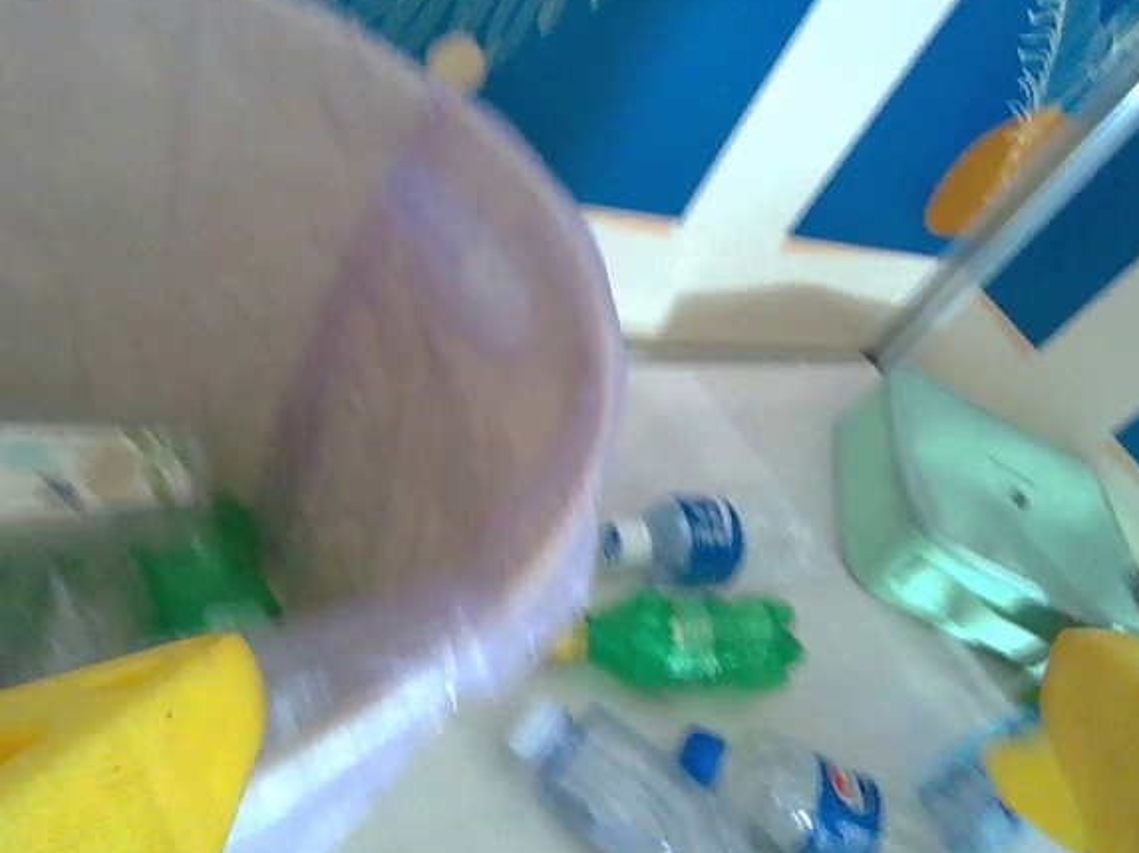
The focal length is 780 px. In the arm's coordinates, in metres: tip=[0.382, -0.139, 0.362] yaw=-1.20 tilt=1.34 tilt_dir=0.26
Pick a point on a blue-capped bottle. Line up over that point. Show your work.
Blue-capped bottle: pixel (690, 537)
Where the gripper would land: below the picture
Error right in the picture ≈ 0.165 m
Error up in the picture ≈ 0.276 m
Picture right, in the arm's axes = (cos(yaw), sin(yaw)) = (cos(-1.20), sin(-1.20)) = (0.362, -0.932)
Picture up, in the arm's axes = (-sin(yaw), cos(yaw)) = (0.932, 0.362)
Move = error right × picture right + error up × picture up = 0.165 × (0.362, -0.932) + 0.276 × (0.932, 0.362) = (0.317, -0.054) m
Goal = tip + move = (0.382, -0.139) + (0.317, -0.054) = (0.699, -0.193) m
Distance to move = √(0.317² + (-0.054)²) = 0.322 m
Lined up already (within 0.02 m)? 0.322 ≥ 0.02, so no
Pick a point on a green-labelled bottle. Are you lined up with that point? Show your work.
Green-labelled bottle: pixel (656, 641)
Where the gripper would land: below the picture
Error right in the picture ≈ 0.145 m
Error up in the picture ≈ 0.201 m
Picture right, in the arm's axes = (cos(yaw), sin(yaw)) = (cos(-1.20), sin(-1.20)) = (0.362, -0.932)
Picture up, in the arm's axes = (-sin(yaw), cos(yaw)) = (0.932, 0.362)
Move = error right × picture right + error up × picture up = 0.145 × (0.362, -0.932) + 0.201 × (0.932, 0.362) = (0.240, -0.062) m
Goal = tip + move = (0.382, -0.139) + (0.240, -0.062) = (0.622, -0.201) m
Distance to move = √(0.240² + (-0.062)²) = 0.248 m
Lined up (within 0.02 m)? 0.248 ≥ 0.02, so no
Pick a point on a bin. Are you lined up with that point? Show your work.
Bin: pixel (275, 245)
Where the gripper would land: below the picture
Error right in the picture ≈ -0.101 m
Error up in the picture ≈ 0.216 m
Picture right, in the arm's axes = (cos(yaw), sin(yaw)) = (cos(-1.20), sin(-1.20)) = (0.362, -0.932)
Picture up, in the arm's axes = (-sin(yaw), cos(yaw)) = (0.932, 0.362)
Move = error right × picture right + error up × picture up = -0.101 × (0.362, -0.932) + 0.216 × (0.932, 0.362) = (0.165, 0.172) m
Goal = tip + move = (0.382, -0.139) + (0.165, 0.172) = (0.547, 0.033) m
Distance to move = √(0.165² + 0.172²) = 0.238 m
Lined up (within 0.02 m)? 0.238 ≥ 0.02, so no
